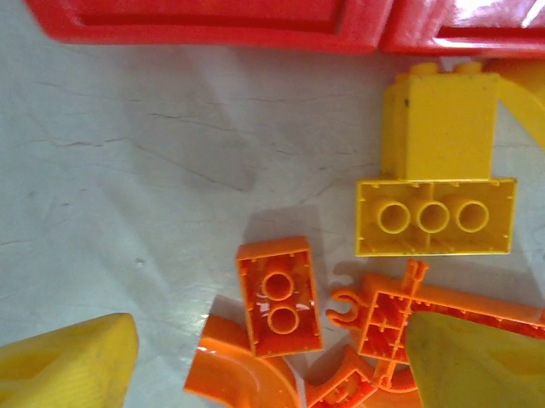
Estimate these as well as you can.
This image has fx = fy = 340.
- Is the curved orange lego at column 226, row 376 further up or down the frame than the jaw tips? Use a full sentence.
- The curved orange lego at column 226, row 376 is further down in the frame.
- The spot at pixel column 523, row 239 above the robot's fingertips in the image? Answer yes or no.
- Yes.
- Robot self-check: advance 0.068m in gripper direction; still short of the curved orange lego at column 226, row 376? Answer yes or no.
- no
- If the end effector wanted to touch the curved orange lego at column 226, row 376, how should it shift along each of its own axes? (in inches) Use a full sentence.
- The gripper should go 0.8in to the left, 2.9in down and 1.6in forward.
